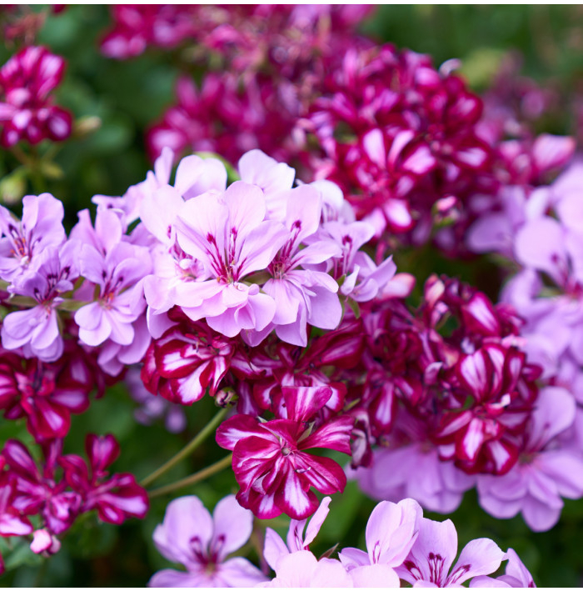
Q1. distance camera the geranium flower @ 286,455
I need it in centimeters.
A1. About 29.9 centimetres

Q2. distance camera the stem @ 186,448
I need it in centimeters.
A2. About 35.0 centimetres

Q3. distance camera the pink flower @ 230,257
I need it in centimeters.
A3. About 30.2 centimetres

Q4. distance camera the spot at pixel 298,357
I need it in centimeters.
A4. About 31.4 centimetres

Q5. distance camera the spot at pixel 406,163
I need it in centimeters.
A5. About 37.0 centimetres

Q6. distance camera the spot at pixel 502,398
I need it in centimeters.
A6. About 33.5 centimetres

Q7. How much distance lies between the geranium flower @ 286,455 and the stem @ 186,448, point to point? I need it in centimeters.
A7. About 6.3 centimetres

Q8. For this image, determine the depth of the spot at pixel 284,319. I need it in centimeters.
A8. About 29.3 centimetres

